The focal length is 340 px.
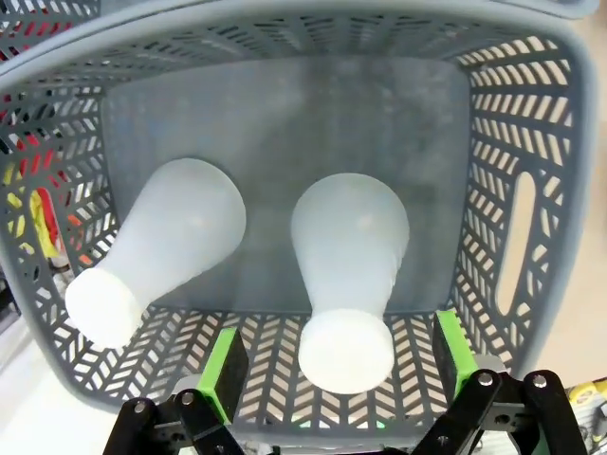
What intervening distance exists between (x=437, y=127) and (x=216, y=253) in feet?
0.57

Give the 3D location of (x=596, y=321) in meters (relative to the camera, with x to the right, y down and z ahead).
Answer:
(0.320, 0.099, 0.276)

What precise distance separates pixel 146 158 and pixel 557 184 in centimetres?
26.7

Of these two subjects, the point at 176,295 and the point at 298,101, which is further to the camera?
the point at 176,295

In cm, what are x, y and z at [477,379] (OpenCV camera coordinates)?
(5.1, 4.4, 8.8)

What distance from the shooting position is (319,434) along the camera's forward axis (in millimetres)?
182

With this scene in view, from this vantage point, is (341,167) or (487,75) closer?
(487,75)

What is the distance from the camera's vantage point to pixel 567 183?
114mm

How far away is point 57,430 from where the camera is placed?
836mm

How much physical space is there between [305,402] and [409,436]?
70 millimetres

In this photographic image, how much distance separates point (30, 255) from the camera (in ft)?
0.57

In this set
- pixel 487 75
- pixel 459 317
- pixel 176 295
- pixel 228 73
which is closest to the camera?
pixel 487 75

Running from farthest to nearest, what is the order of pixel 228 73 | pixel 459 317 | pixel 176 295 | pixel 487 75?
1. pixel 176 295
2. pixel 459 317
3. pixel 228 73
4. pixel 487 75

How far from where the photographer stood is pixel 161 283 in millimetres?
166

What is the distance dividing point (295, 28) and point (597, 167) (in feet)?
0.88

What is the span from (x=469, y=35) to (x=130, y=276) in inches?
7.39

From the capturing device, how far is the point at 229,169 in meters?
0.24

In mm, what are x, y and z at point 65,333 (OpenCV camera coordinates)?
(-176, 74, 201)

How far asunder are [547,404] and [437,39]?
0.511 feet

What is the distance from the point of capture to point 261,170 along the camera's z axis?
0.789 feet

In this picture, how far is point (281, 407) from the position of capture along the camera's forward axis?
203mm

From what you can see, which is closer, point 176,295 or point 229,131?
point 229,131

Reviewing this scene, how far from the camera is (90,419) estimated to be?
0.91 m
